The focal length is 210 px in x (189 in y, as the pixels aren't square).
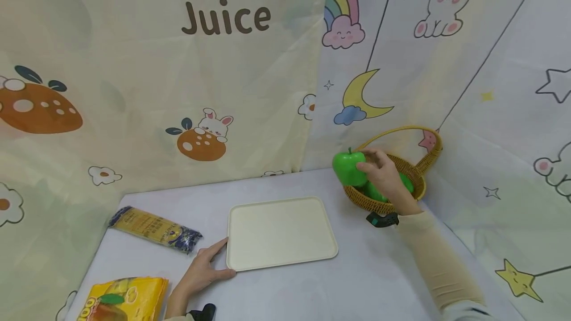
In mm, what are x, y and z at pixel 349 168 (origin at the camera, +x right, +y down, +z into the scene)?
(142, 19, 450)

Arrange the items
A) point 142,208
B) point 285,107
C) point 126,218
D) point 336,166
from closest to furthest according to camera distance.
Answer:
1. point 336,166
2. point 285,107
3. point 126,218
4. point 142,208

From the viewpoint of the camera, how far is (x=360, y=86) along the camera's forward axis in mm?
572

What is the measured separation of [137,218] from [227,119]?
43.7 centimetres

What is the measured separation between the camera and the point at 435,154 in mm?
610

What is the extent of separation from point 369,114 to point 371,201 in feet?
0.975

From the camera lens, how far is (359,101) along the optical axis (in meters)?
0.611

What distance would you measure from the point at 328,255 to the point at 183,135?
53.5 centimetres

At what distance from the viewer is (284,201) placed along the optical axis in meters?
0.692

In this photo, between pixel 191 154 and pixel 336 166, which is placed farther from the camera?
pixel 191 154

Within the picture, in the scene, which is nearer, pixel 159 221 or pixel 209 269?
pixel 209 269

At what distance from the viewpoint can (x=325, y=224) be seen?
0.628m

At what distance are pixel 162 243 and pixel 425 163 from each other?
818mm

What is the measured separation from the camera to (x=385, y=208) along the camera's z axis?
23.93 inches

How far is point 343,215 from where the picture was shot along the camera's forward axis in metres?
0.652

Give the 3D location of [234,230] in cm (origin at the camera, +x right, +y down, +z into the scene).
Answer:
(-14.6, 23.0, 61.1)

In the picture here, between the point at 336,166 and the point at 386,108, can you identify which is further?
the point at 386,108

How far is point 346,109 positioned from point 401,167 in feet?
1.084

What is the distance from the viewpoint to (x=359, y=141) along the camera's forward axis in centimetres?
70.8

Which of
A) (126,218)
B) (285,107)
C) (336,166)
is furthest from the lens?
(126,218)

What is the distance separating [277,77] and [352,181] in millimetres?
318

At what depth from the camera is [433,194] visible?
2.105ft

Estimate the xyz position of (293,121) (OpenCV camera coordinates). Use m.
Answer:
(0.028, -0.123, 0.600)
